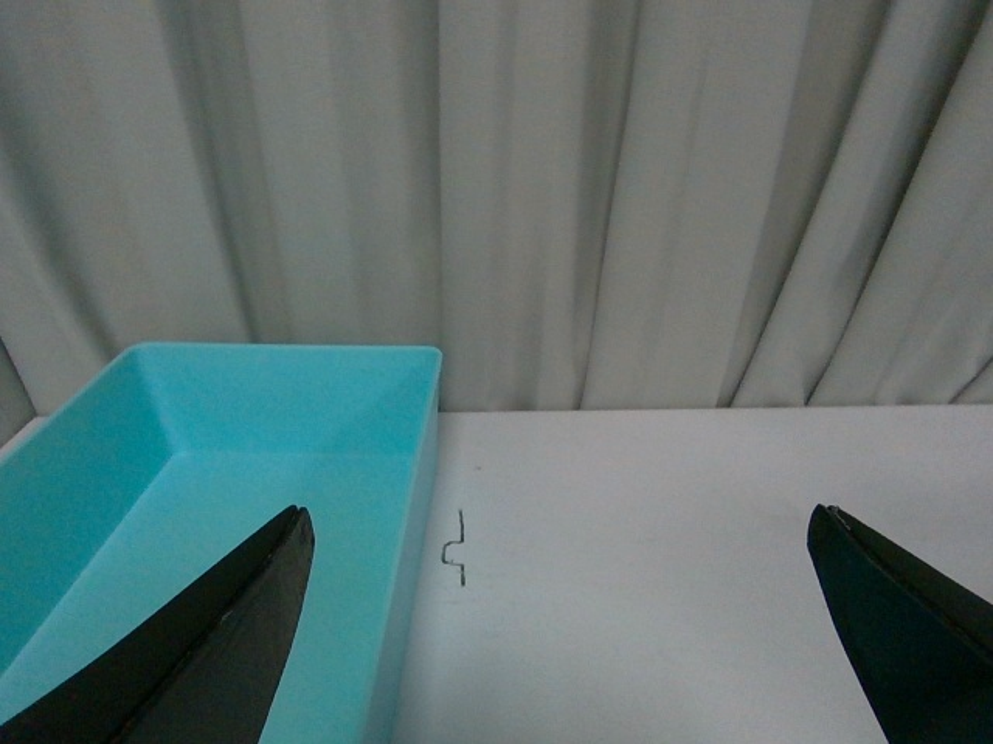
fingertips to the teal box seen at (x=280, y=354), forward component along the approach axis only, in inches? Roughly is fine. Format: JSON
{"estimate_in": 13}

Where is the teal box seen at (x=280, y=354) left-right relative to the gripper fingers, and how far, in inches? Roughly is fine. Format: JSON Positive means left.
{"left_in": 7}

